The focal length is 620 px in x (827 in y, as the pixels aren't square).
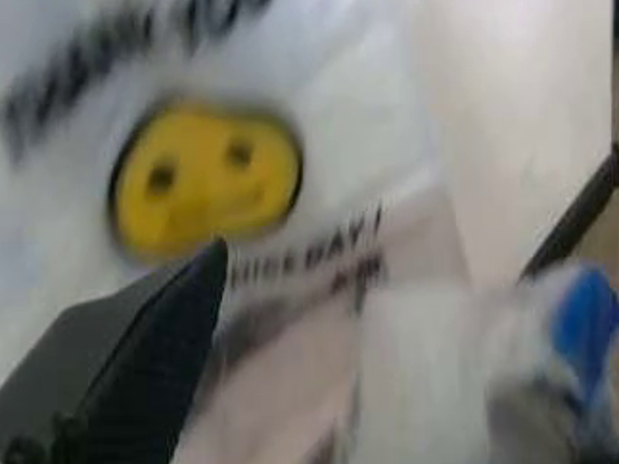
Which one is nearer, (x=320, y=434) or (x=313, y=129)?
(x=313, y=129)

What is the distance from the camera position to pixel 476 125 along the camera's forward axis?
595 millimetres

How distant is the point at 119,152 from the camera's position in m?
0.386

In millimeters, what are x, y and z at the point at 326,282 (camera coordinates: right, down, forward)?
(14, 28, 464)

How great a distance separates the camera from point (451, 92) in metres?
0.558

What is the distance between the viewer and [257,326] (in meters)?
0.483

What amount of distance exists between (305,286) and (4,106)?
209mm

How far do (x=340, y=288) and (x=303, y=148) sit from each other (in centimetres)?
10.3

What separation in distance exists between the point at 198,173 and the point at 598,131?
1.887ft

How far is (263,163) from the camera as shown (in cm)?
40.0

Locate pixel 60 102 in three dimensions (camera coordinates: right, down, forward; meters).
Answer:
(-0.127, -0.050, 0.353)

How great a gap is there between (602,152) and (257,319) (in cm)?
54.5

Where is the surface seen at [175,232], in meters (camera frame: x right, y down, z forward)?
(-0.083, 0.001, 0.421)

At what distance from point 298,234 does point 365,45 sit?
0.346ft

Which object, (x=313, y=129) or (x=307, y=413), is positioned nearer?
(x=313, y=129)

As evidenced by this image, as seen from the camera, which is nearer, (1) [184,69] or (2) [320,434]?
(1) [184,69]

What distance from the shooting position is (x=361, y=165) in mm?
418

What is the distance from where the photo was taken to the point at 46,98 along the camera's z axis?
348 mm

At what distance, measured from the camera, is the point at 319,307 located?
48.2 cm

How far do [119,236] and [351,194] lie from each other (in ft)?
0.476

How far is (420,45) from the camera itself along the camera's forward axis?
1.690 feet
